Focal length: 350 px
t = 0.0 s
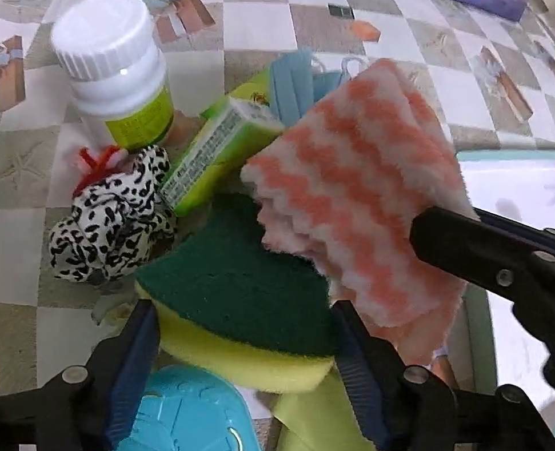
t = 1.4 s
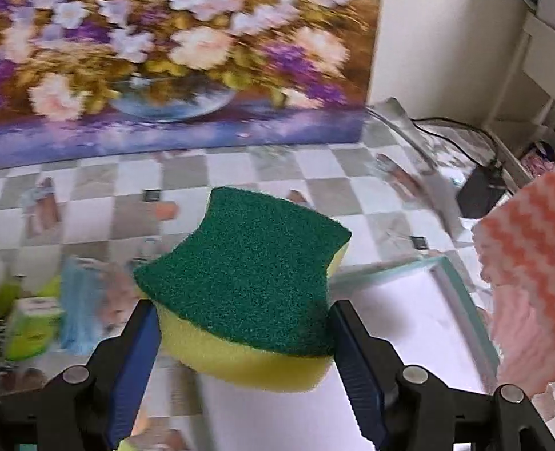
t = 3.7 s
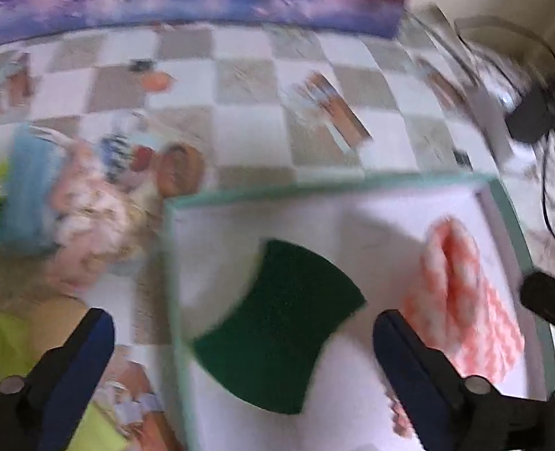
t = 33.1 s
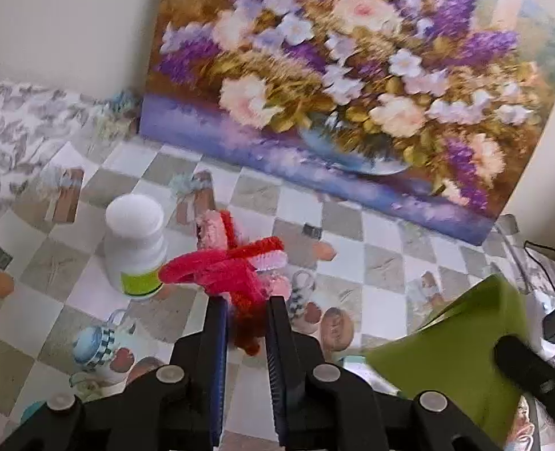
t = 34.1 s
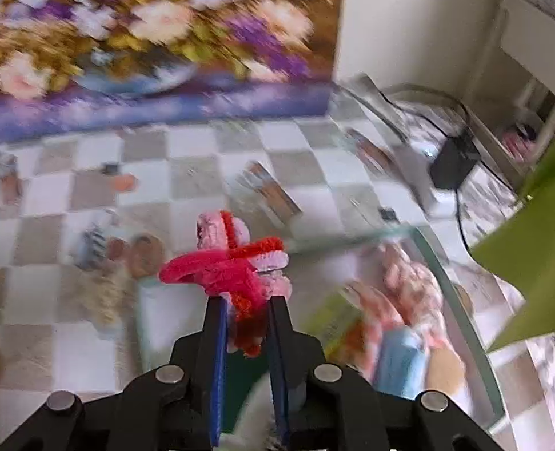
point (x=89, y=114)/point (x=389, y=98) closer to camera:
point (x=89, y=114)
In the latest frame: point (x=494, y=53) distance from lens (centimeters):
54.5
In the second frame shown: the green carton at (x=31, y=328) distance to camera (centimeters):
23.8
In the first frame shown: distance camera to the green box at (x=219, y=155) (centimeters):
16.0
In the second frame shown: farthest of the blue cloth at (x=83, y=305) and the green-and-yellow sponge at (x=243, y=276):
blue cloth
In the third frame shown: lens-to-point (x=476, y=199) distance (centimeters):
30.7
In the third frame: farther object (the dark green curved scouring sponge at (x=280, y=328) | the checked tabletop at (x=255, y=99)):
checked tabletop
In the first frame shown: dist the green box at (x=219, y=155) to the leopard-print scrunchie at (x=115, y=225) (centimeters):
6.2
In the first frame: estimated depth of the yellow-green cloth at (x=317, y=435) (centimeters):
17.2
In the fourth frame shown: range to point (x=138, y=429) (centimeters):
5.3
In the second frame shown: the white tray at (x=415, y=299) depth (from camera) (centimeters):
37.2
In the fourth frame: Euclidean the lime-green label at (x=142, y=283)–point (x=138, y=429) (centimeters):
26.7
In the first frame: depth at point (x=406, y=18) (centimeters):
30.6
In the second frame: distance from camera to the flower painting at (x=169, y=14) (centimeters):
35.7
